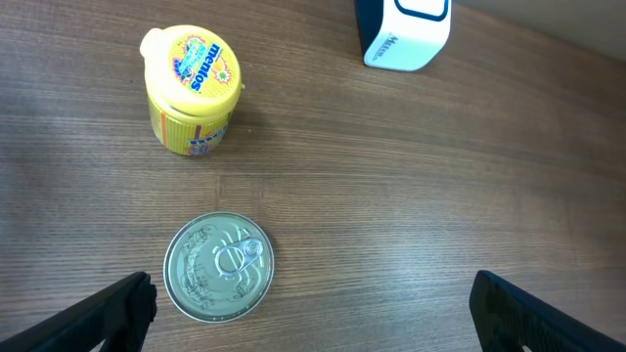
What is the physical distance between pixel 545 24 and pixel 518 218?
0.36m

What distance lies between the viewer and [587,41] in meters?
0.57

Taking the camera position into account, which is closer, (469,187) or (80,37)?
(80,37)

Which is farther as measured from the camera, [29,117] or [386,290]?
[386,290]

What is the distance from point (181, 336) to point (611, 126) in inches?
28.90

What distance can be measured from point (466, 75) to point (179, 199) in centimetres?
39.2

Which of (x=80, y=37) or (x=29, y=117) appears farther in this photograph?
(x=80, y=37)

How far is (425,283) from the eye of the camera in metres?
0.32

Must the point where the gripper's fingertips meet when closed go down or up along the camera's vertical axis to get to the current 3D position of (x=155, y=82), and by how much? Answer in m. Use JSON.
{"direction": "up", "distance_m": 0.085}

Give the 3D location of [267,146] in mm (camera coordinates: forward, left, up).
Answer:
(291, 42, 28)

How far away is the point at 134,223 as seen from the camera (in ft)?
0.77

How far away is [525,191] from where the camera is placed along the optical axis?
0.42 m

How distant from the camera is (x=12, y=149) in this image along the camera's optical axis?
216mm

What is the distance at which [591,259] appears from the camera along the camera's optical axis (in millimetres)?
444

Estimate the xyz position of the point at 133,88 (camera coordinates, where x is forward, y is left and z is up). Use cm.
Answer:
(25.7, 14.7, 7.2)

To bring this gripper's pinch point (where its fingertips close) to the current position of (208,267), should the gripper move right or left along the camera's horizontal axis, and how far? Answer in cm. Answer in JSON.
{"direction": "left", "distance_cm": 7.2}

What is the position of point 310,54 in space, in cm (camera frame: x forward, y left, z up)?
(33.5, 0.3, 12.9)

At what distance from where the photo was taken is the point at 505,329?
7.8 centimetres

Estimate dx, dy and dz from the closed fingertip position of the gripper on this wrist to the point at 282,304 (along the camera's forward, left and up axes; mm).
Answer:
(168, 25, -73)

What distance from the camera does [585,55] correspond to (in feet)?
1.90

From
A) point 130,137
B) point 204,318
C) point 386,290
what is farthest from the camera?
point 386,290

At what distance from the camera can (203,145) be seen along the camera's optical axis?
0.24m

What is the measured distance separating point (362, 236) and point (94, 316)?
0.845ft

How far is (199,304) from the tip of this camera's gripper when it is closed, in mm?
149

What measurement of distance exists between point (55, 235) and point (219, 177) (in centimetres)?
11.8

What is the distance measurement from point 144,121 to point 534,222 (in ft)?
1.54

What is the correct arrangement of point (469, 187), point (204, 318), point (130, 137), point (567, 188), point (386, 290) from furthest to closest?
point (567, 188)
point (469, 187)
point (386, 290)
point (130, 137)
point (204, 318)
